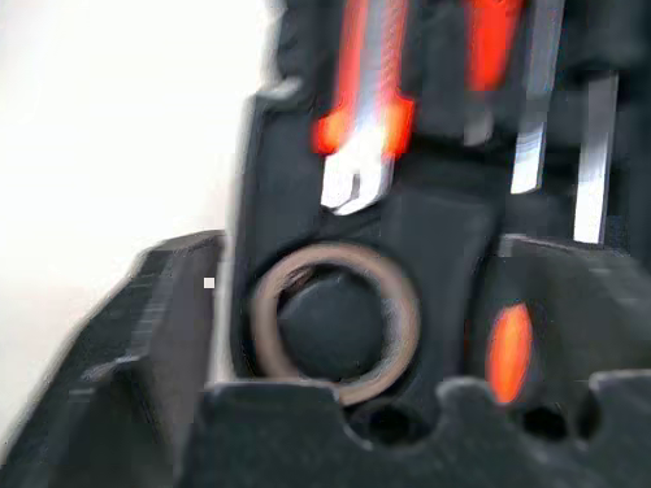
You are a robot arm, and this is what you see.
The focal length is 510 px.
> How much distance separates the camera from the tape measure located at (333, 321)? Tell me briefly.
In this image, the depth of the tape measure located at (333, 321) is roughly 13 cm.
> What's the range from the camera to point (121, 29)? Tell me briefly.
From the lens, point (121, 29) is about 19 cm away.
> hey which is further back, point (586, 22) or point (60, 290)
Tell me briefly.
Depth comparison of point (586, 22) and point (60, 290): the farther is point (60, 290).
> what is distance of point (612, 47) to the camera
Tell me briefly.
The depth of point (612, 47) is 14 cm.
